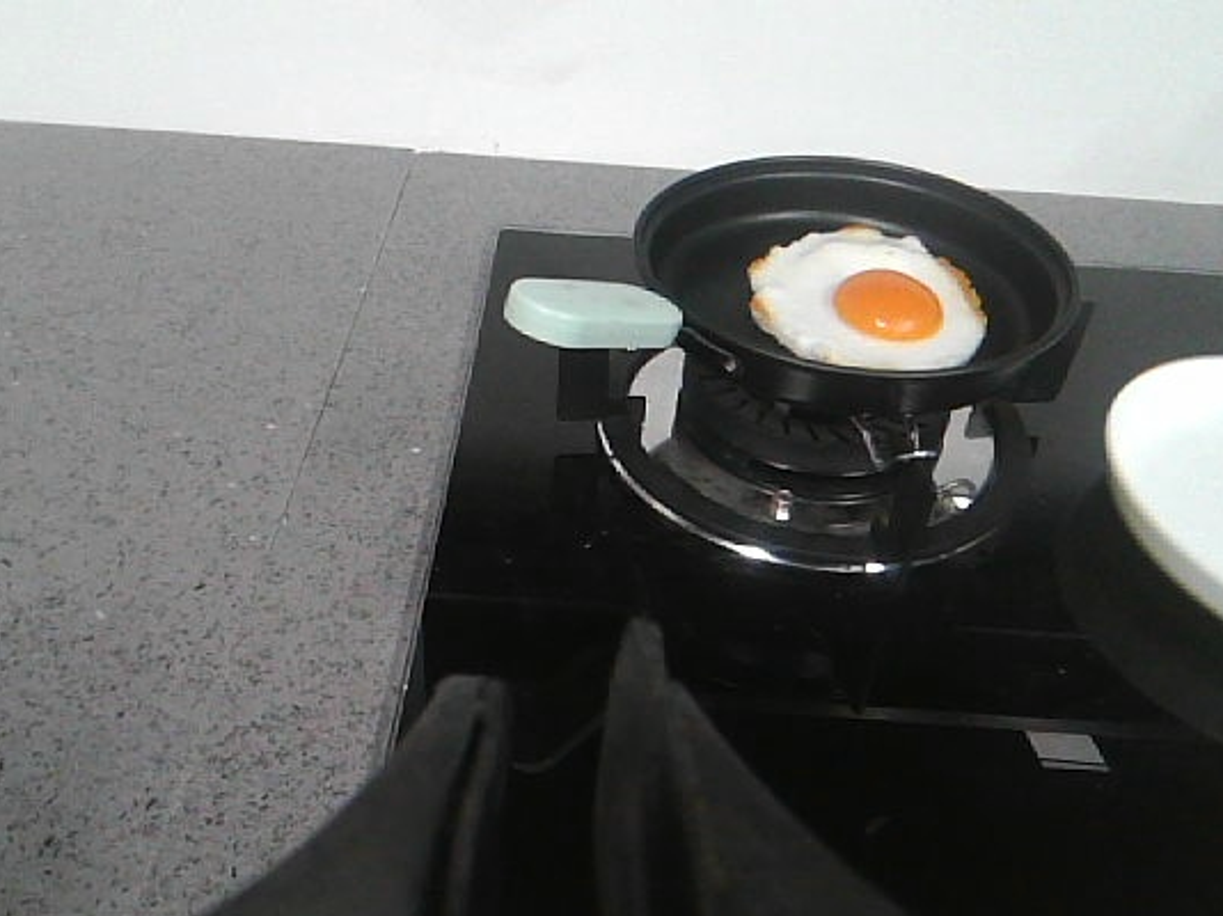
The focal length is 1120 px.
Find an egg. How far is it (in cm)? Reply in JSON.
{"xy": [855, 296], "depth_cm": 42.4}
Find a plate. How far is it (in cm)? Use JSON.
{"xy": [1205, 433], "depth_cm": 47.7}
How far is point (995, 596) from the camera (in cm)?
41.0
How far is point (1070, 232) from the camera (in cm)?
64.6
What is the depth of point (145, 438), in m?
0.467
